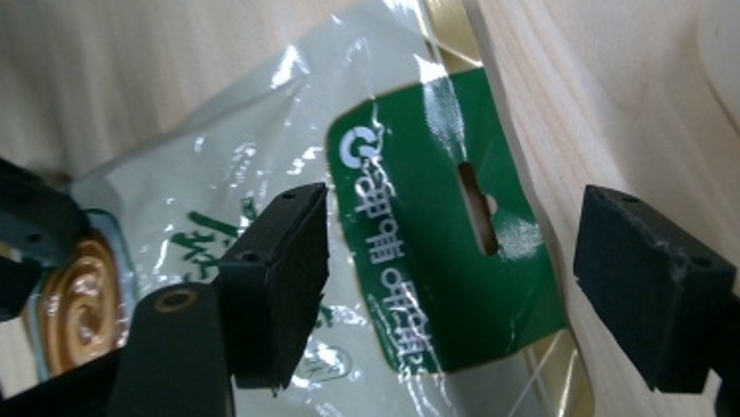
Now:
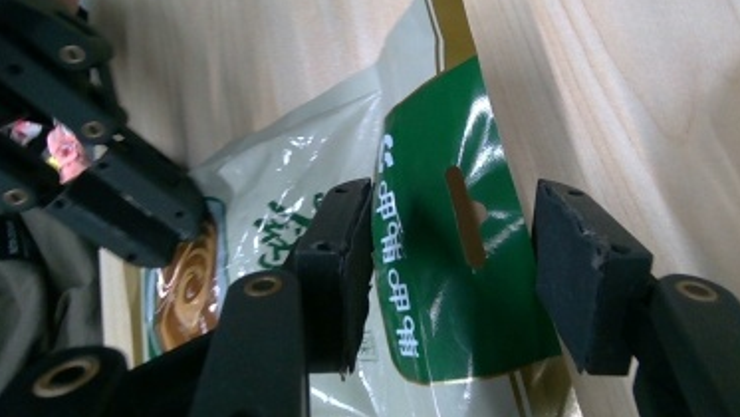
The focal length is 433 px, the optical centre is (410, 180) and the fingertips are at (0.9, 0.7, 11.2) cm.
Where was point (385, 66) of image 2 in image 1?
[322, 49]
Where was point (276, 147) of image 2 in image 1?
[182, 149]
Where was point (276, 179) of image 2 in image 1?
[188, 185]
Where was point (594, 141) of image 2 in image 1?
[545, 118]
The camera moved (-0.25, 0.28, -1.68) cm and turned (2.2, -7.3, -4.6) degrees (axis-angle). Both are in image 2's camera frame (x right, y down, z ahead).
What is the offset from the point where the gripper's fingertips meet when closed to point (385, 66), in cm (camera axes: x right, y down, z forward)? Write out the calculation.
In image 1: (322, 49)
Lens distortion: too large to triangulate
Depth by eye ≈ 14.3 cm
Right of the camera = (x − centre x) × depth / focal length = (385 − 410) × 14.3 / 433 = -0.8 cm
Down from the camera = (y − centre y) × depth / focal length = (66 − 180) × 14.3 / 433 = -3.8 cm
Offset = (right, down, depth) − fingertips = (-0.8, -3.8, 14.3) − (0.9, 0.7, 11.2) = (-1.7, -4.5, 3.1) cm
Between the fingers? no
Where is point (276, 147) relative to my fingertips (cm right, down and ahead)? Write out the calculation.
In image 1: (182, 149)
Lens distortion: small, but the parallax is too slight for a reliable depth
Depth by eye ≈ 16.2 cm
Right of the camera = (x − centre x) × depth / focal length = (276 − 410) × 16.2 / 433 = -5.0 cm
Down from the camera = (y − centre y) × depth / focal length = (147 − 180) × 16.2 / 433 = -1.2 cm
Offset = (right, down, depth) − fingertips = (-5.0, -1.2, 16.2) − (0.9, 0.7, 11.2) = (-5.9, -1.9, 5.0) cm
Between the fingers? no
